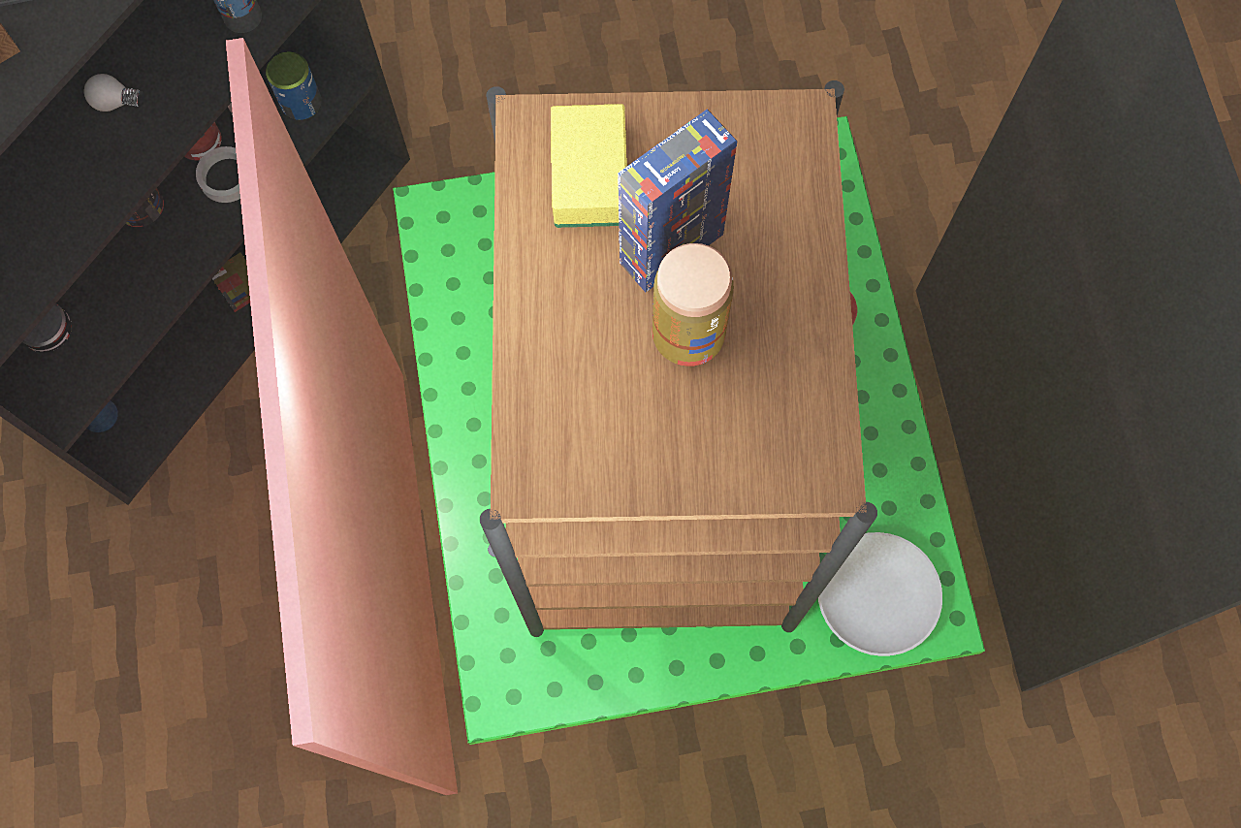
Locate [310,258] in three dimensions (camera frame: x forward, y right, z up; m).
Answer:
(1.742, -0.402, 0.202)

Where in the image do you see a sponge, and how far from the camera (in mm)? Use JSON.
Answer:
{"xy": [587, 164], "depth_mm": 1194}

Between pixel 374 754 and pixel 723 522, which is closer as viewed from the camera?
pixel 723 522

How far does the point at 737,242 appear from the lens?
1.213 m

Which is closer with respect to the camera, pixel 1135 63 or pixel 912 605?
pixel 1135 63

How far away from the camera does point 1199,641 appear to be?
2432 millimetres

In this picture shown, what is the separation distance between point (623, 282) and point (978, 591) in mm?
1488

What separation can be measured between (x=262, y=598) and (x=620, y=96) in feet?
4.974

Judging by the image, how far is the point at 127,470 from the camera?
2.533 m

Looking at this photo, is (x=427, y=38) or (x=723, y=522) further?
(x=427, y=38)

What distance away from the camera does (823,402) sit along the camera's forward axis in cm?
116.5

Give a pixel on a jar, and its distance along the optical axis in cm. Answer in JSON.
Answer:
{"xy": [691, 303], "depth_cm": 106.0}

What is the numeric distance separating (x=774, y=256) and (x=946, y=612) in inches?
26.91

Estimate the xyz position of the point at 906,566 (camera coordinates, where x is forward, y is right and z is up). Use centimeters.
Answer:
(170.4, 36.4, -19.4)

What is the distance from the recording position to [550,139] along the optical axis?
1.248 meters

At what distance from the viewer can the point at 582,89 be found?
2798mm

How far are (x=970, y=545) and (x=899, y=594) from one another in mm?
844

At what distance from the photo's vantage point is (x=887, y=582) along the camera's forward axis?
1.705m

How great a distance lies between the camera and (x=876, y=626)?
5.537 feet
